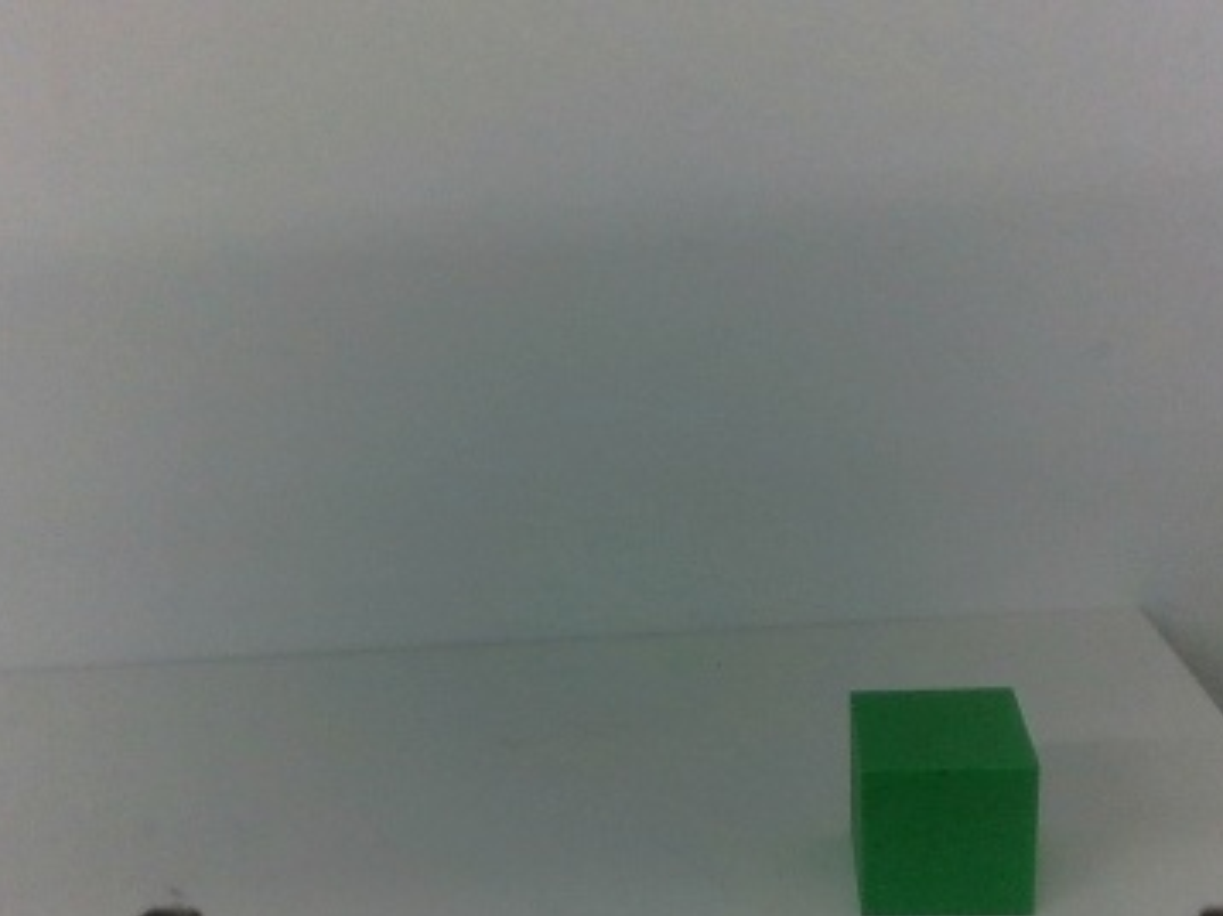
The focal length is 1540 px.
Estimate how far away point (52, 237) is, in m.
0.592
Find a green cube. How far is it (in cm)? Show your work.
Location: (944, 767)
Edge pixels: (944, 692), (944, 914)
Size in the image = 914 - 692 = 222 px
Actual size ≈ 6.6 cm
Distance from the camera = focal length · actual size / size in the image = 1540 · 6.6 / 222 = 45.8 cm
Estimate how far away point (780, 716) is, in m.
0.578
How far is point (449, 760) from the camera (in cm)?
55.4
